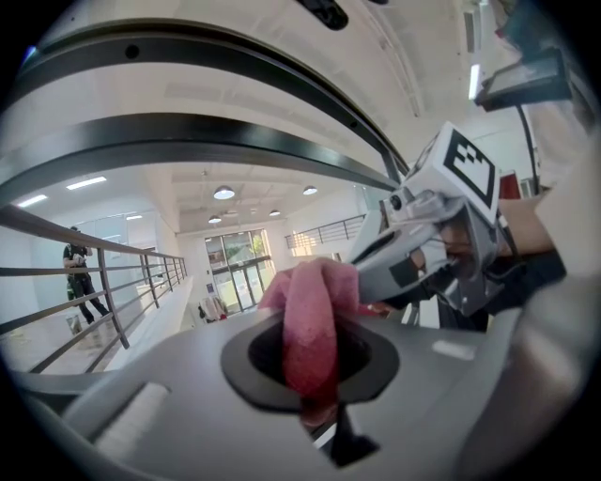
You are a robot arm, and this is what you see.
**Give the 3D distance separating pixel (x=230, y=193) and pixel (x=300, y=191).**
3.96 m

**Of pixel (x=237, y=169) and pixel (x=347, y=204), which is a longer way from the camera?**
pixel (x=347, y=204)

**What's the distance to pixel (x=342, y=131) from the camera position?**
3.51 m

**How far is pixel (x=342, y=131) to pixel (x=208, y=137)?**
4.65 m

